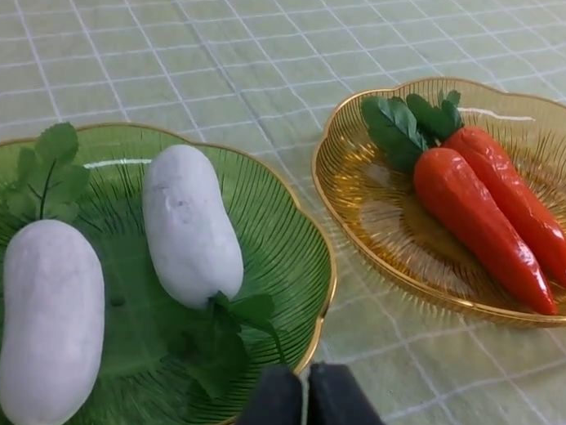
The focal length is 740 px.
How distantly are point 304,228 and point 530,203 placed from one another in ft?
0.54

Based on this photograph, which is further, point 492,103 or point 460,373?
point 492,103

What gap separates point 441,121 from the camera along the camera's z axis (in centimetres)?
55.9

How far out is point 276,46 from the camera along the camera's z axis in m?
0.69

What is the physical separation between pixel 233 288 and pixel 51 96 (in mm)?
268

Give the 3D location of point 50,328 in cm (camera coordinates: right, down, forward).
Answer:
(-11.0, 5.5, 35.0)

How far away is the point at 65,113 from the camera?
1.872 feet

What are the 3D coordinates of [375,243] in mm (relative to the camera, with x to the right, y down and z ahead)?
(62, 21, 494)

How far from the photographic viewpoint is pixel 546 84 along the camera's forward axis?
2.294 ft

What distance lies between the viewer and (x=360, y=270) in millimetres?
475

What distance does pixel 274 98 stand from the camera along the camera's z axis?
620 millimetres

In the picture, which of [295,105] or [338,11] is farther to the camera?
[338,11]

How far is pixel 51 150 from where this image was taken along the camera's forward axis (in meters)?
0.44

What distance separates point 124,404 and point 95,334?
4.4 centimetres

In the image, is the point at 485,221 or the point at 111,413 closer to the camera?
the point at 111,413

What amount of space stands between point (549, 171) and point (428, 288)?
0.21 meters

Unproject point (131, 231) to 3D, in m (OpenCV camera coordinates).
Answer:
(-0.098, 0.013, 0.478)

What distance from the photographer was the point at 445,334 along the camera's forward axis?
0.44 meters

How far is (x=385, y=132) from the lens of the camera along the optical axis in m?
0.55

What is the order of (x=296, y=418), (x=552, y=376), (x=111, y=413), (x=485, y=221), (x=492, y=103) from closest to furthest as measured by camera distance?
(x=296, y=418), (x=111, y=413), (x=552, y=376), (x=485, y=221), (x=492, y=103)

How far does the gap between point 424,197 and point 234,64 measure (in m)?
0.23

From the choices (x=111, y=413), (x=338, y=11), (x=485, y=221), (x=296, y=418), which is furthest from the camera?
(x=338, y=11)

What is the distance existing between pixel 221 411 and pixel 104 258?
136 millimetres
